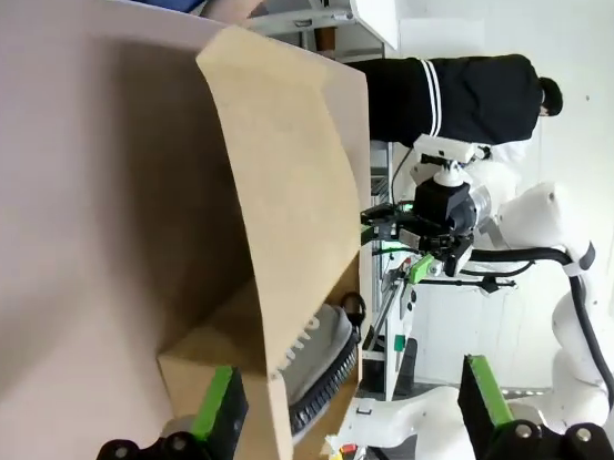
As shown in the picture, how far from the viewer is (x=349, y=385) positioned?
1.534ft

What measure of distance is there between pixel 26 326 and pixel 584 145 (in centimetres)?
339.3

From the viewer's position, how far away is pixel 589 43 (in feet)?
7.40

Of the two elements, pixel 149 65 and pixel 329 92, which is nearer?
pixel 149 65

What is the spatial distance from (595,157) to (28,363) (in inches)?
135.88

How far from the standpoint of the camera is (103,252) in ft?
0.70

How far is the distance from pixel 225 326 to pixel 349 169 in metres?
0.21

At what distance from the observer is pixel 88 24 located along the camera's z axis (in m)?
0.19

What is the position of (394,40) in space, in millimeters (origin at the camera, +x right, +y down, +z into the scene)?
(264, -586, 1127)

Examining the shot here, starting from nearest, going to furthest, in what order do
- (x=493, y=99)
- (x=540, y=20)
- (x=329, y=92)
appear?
(x=329, y=92) < (x=493, y=99) < (x=540, y=20)

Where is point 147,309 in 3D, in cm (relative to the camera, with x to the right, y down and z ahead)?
(-10.7, 5.2, 25.1)

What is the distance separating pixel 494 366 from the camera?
3596 millimetres

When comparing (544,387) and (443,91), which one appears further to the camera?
(544,387)

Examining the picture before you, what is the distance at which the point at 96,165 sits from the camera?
0.676ft

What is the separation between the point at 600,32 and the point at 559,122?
82.6 centimetres

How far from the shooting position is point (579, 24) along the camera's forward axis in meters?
2.23

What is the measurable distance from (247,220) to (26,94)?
0.13m

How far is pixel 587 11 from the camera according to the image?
2.16 m

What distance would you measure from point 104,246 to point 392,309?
1.89 meters

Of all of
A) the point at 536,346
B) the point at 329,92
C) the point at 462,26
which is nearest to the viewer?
the point at 329,92

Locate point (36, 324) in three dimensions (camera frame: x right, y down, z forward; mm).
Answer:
(-137, 46, 167)

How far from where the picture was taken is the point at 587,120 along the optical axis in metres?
2.48

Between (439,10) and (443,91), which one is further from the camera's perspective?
(439,10)
